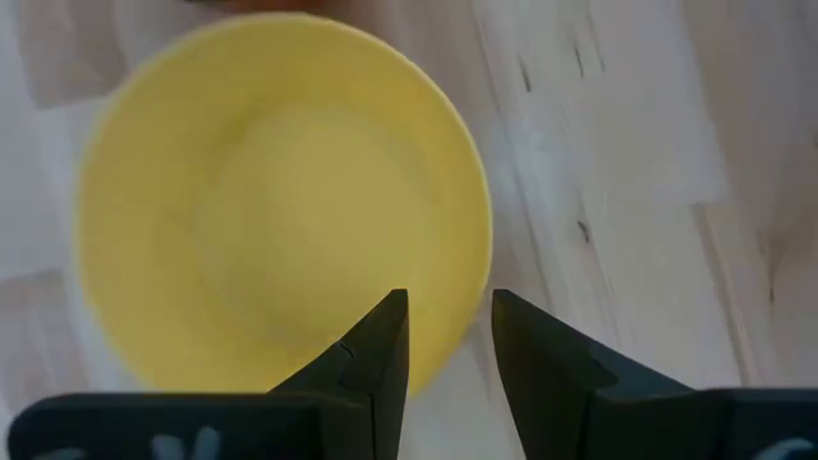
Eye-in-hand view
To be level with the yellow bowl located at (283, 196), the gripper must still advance 5.9 centimeters.
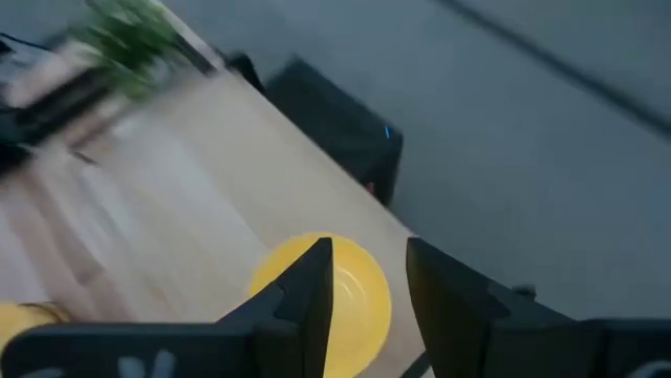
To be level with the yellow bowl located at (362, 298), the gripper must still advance 12.8 centimeters.
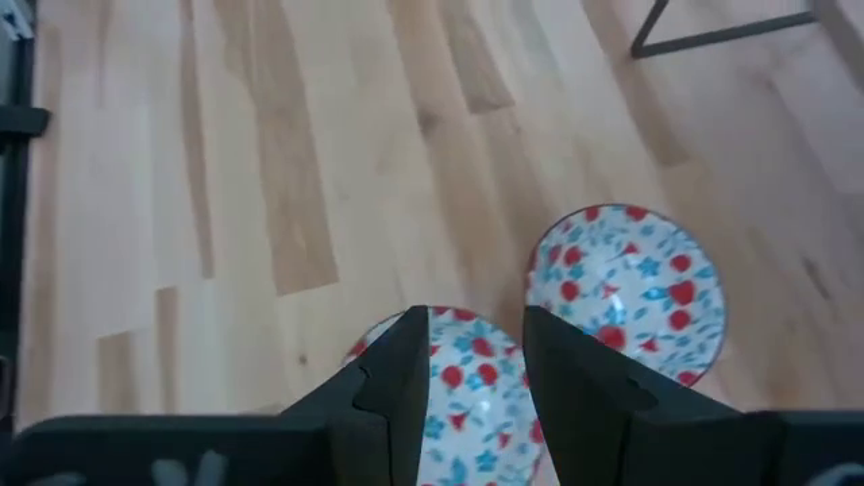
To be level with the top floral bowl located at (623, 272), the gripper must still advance 18.8 centimeters.
